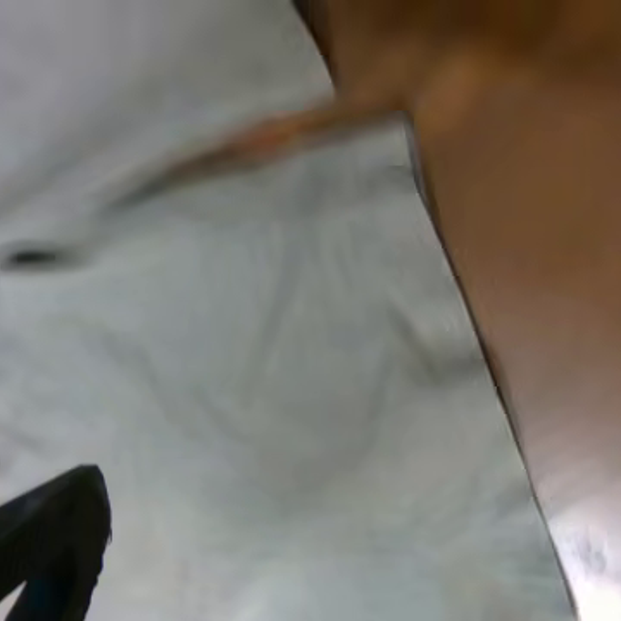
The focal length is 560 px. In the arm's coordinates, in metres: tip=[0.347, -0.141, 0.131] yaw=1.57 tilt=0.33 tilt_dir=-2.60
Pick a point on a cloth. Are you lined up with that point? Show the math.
Cloth: pixel (238, 361)
Spot straight below the gripper: (443, 343)
Offset right in the image ≈ -0.092 m
Offset up in the image ≈ -0.012 m
Image right, in the arm's axes = (cos(yaw), sin(yaw)) = (cos(1.57), sin(1.57)) = (0.001, 1.000)
Image up, in the arm's axes = (-sin(yaw), cos(yaw)) = (-1.000, 0.001)
Move = offset right × image right + offset up × image up = -0.092 × (0.001, 1.000) + (-0.012) × (-1.000, 0.001) = (0.012, -0.092) m
New position = tip + move = (0.347, -0.141) + (0.012, -0.092) = (0.359, -0.233) m
Distance to move = √(0.012² + (-0.092)²) = 0.093 m
Lined up (within 0.02 m)? 0.093 ≥ 0.02, so no
